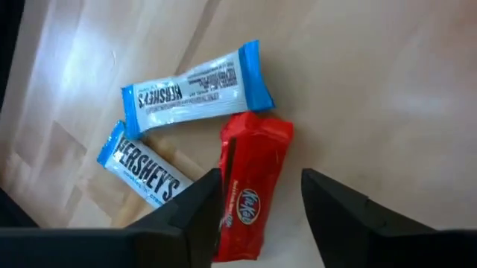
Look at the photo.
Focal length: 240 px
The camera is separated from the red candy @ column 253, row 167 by 0.11 meters.
